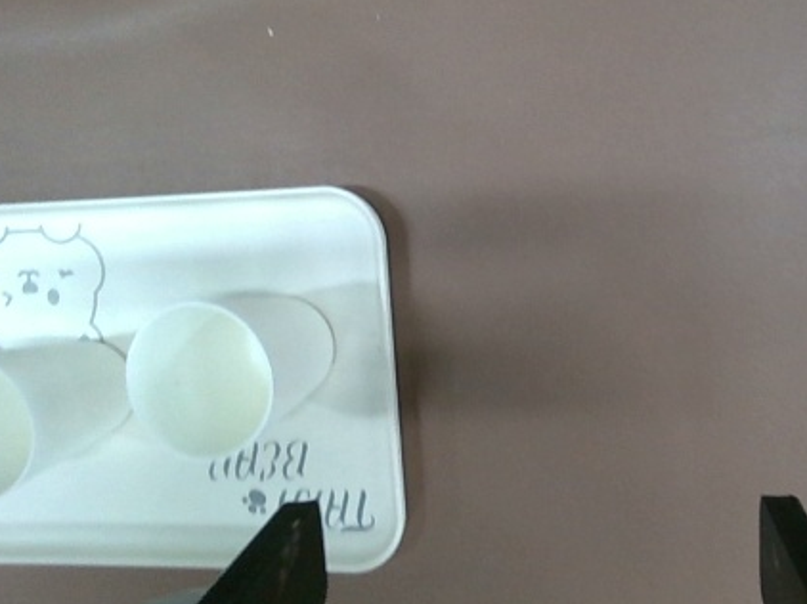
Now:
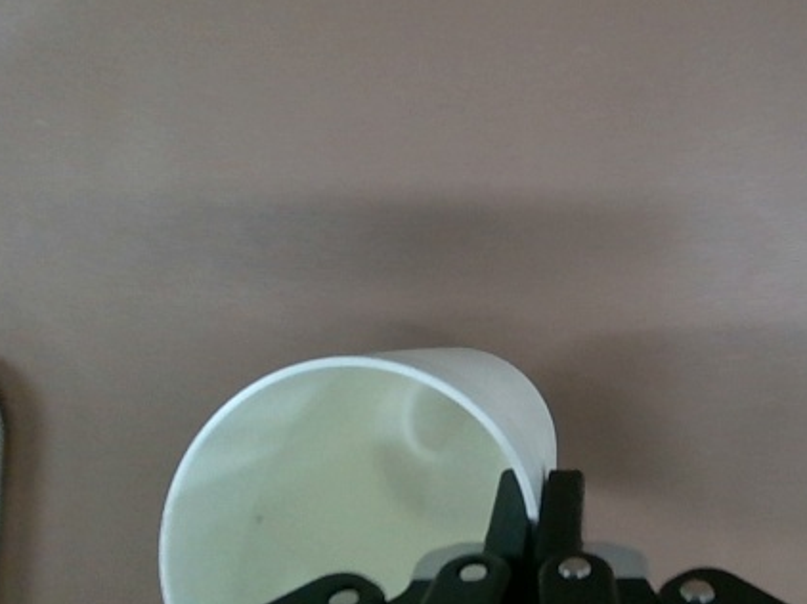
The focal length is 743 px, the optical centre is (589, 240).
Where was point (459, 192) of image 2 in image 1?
[691, 23]
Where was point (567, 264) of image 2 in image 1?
[776, 64]
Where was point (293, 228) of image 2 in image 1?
[573, 67]
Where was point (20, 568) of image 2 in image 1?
[410, 333]
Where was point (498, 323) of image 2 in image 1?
[731, 114]
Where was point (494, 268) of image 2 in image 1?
[723, 75]
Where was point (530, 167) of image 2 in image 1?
out of view
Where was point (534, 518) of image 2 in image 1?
on the gripper
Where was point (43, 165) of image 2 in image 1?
[384, 50]
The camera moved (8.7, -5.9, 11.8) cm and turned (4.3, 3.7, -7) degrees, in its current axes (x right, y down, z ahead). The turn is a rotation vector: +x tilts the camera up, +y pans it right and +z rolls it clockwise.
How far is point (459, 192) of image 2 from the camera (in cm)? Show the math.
Same point in image 1: (691, 23)
Lens distortion: small
Corrected for the turn = (691, 23) rotated by (-4.3, -3.7, 7) degrees = (663, 94)
Parallax in x = 663 - 459 = 204 px
Pixels from centre = 663 - 589 = 74 px
Depth = (focal length · move right - pixels from centre · move ahead) / parallax = (743 · 8.7 - 74 · 11.8) / 204 = (6464.1 - 873.2) / 204 = 5590.9 / 204 = 27.4 cm
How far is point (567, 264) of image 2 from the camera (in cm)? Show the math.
Same point in image 1: (776, 64)
Lens distortion: small
Corrected for the turn = (776, 64) rotated by (-4.3, -3.7, 7) degrees = (740, 144)
Parallax in x = 740 - 567 = 173 px
Pixels from centre = 740 - 589 = 151 px
Depth = (focal length · move right - pixels from centre · move ahead) / parallax = (743 · 8.7 - 151 · 11.8) / 173 = (6464.1 - 1781.8) / 173 = 4682.3 / 173 = 27.1 cm
